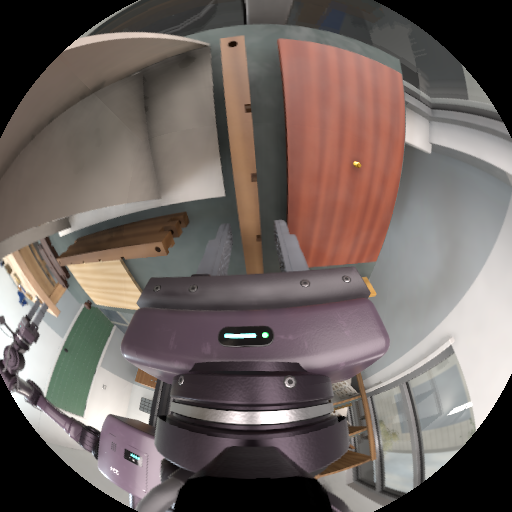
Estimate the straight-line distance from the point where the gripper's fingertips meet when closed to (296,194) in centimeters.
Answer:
6.0

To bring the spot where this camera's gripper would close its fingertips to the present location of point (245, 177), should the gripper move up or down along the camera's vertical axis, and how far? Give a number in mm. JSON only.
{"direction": "up", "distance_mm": 30}

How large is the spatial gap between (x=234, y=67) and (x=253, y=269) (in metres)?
0.17

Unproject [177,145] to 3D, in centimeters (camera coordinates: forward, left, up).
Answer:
(14.5, 8.6, 12.1)

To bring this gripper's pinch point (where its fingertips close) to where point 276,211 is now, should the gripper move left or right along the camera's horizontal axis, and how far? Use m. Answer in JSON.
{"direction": "right", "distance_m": 0.028}

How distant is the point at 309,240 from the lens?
0.20 metres

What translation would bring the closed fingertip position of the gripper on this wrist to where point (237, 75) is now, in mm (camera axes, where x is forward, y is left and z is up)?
(-98, 9, 91)

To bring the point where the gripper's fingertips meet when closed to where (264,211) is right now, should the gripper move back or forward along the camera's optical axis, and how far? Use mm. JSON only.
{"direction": "forward", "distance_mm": 38}

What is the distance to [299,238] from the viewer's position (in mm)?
198

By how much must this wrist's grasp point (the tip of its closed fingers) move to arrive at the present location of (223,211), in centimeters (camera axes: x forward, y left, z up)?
(3.7, 3.7, 3.0)

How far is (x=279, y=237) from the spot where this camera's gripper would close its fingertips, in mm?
40

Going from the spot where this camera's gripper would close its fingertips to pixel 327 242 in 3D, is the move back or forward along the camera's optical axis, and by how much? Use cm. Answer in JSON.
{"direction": "forward", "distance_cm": 3.9}

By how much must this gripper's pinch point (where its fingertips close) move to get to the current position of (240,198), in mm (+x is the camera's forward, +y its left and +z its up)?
(-43, 8, 18)

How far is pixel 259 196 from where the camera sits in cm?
18.9

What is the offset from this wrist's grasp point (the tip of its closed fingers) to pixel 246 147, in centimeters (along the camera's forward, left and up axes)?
(-6.6, 0.3, 4.7)

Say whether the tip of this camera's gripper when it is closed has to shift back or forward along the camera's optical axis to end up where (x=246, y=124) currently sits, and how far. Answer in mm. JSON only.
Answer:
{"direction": "back", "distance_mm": 75}

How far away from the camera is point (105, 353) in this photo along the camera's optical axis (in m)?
1.81

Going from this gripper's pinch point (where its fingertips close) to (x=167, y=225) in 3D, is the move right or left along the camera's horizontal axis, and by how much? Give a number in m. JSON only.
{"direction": "left", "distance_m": 0.095}
